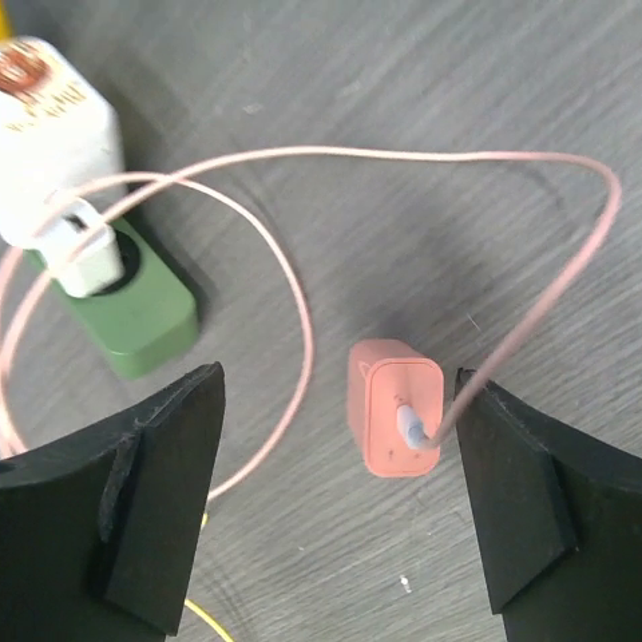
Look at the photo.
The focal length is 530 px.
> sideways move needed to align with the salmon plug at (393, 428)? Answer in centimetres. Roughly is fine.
2 right
